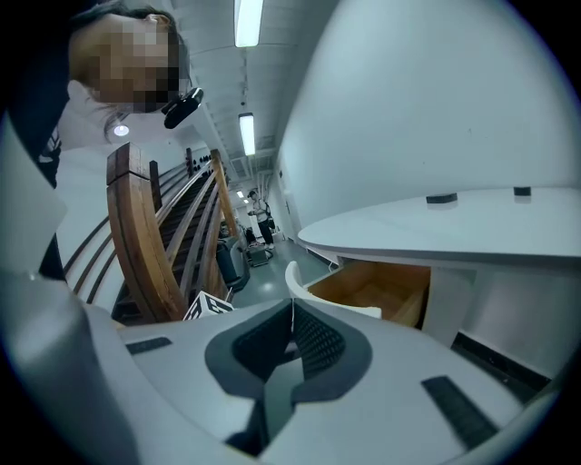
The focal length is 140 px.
Which one's further back, point (332, 296) or point (314, 113)? point (314, 113)
What's the distance from my viewpoint to point (241, 210)? (in metres) approx. 4.63 meters
Distance of point (255, 133) from the lens? (in metres) approx. 2.38 meters
Answer this for the image: point (266, 272) closer to the camera than point (197, 144)? yes
What's the z-distance of point (404, 256) from the camera? (in metres) approx. 0.12 meters
Taking depth into account, what's the distance between point (404, 256) and point (255, 133)? (in metres) approx. 3.16 meters
Point (197, 144) to point (266, 272), how far? (in metres) approx. 6.10 meters
Distance from point (332, 296) to point (314, 113)? (in metres) approx. 1.54 meters
